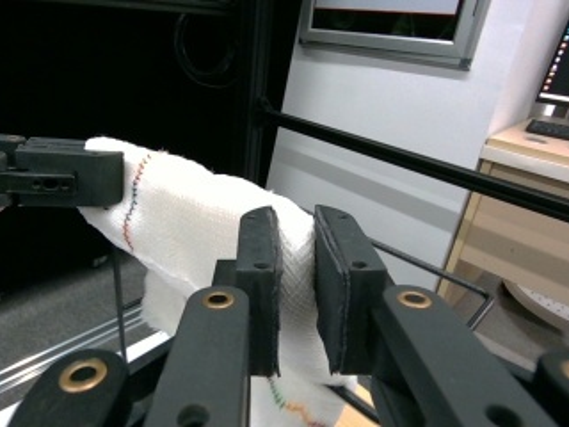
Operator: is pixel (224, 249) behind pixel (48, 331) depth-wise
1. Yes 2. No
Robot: 2.
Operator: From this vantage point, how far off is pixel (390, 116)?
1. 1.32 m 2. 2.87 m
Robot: 1.
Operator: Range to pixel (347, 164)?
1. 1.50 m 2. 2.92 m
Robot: 1.
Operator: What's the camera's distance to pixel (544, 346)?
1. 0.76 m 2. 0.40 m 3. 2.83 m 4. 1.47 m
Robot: 4.
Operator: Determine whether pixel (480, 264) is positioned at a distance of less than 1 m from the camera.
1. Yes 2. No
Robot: 2.
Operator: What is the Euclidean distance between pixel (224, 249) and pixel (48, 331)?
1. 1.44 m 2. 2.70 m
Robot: 1.
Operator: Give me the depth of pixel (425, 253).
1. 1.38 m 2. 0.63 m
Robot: 1.
